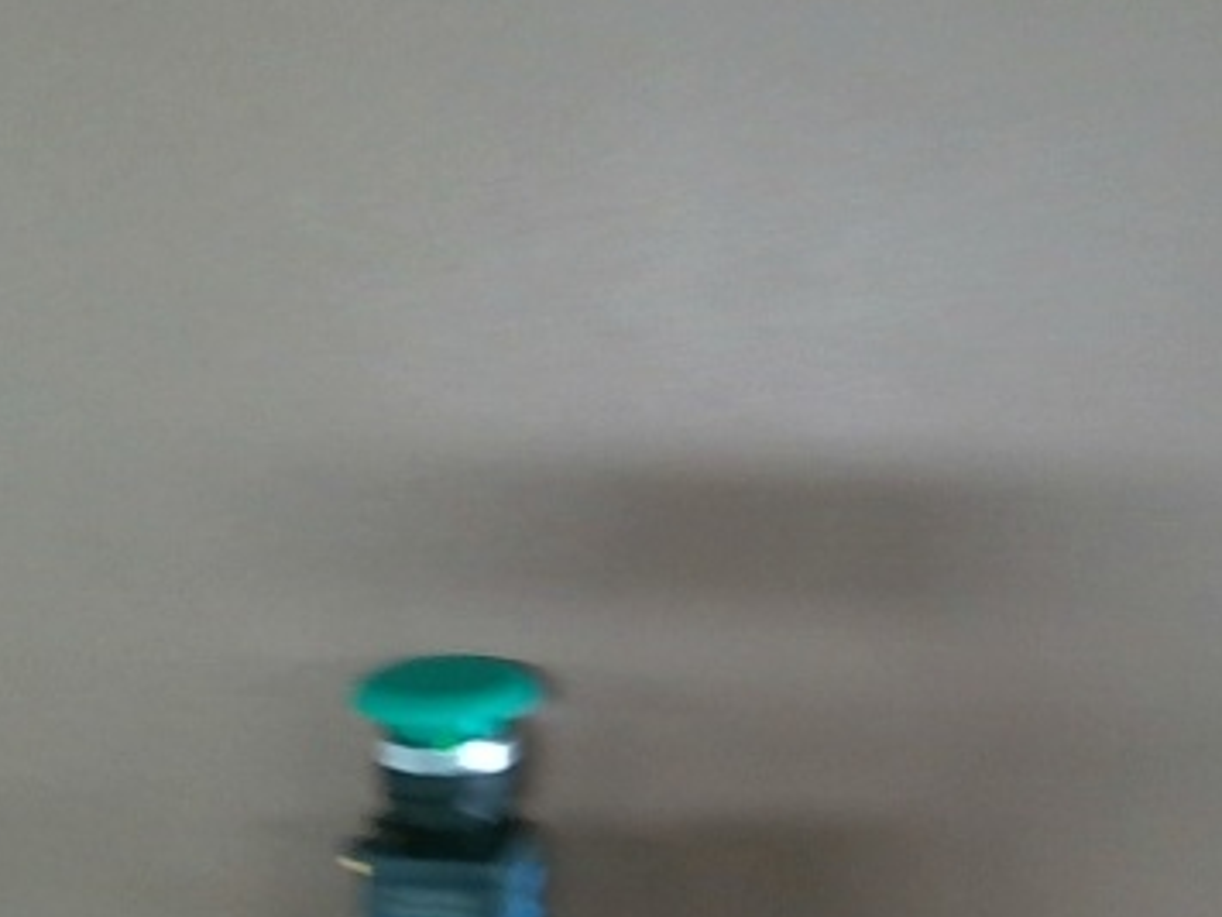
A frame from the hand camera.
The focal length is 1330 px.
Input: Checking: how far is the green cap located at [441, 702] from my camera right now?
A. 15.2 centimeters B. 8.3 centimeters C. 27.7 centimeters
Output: C
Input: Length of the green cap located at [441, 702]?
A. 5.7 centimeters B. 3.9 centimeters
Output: B
